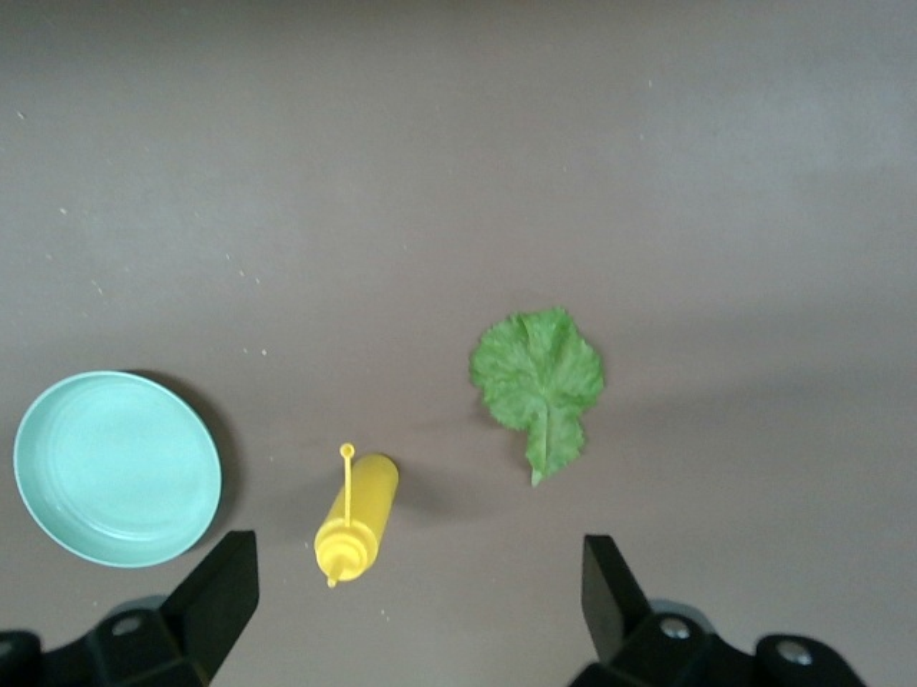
Prompt: Is the lettuce leaf's pixel column index in the image higher than the bottle at (357,518)'s?
Response: Yes.

Prompt: Sideways bump of the lettuce leaf with the gripper: trailing edge is left or right, camera view?
Response: Left.

Prompt: In the camera's view, shifting the gripper which way, left or right, would narrow the sideways gap to the bottle at (357,518)?
Response: Left.

